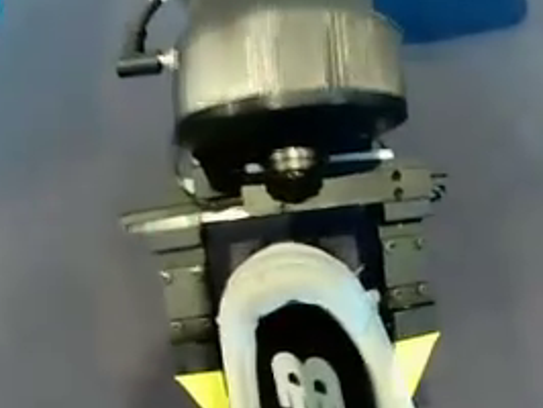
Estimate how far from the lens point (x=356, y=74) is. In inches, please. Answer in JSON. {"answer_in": 4.0}
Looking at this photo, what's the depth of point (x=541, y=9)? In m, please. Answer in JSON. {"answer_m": 0.301}
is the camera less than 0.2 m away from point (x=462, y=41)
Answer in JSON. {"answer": false}
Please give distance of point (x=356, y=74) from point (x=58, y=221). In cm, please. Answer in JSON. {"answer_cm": 23.3}
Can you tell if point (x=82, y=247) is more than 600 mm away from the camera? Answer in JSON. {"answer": false}
